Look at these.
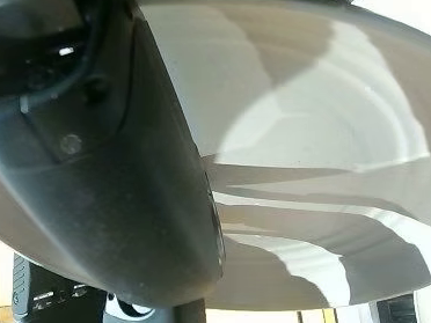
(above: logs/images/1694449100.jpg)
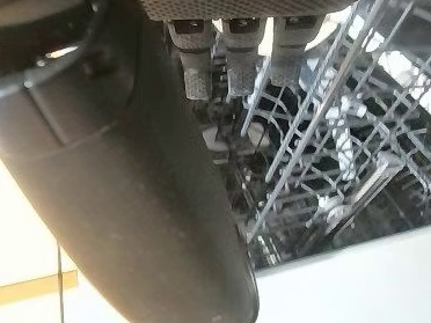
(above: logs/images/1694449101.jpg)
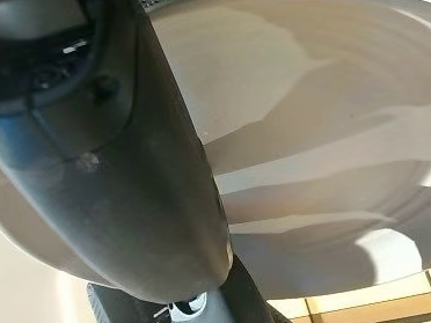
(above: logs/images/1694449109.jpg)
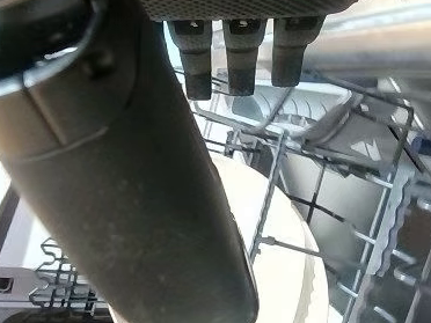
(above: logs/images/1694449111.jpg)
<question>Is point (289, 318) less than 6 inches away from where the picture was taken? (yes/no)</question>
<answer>No.</answer>
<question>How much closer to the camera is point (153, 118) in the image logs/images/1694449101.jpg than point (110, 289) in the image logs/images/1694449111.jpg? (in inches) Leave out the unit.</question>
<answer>1.0</answer>
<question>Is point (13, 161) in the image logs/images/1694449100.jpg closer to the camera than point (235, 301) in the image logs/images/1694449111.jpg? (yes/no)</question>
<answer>Yes.</answer>
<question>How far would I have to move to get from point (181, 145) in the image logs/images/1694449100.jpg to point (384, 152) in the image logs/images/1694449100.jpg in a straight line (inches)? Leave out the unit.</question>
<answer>3.2</answer>
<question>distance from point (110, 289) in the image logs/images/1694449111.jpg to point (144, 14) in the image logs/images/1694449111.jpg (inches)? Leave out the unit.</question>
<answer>2.2</answer>
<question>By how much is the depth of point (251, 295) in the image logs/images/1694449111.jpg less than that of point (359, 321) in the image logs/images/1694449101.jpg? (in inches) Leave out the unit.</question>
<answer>10.1</answer>
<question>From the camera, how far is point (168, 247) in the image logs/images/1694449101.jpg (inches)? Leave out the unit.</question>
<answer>2.4</answer>
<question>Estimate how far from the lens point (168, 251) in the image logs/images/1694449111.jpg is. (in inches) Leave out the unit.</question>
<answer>2.9</answer>
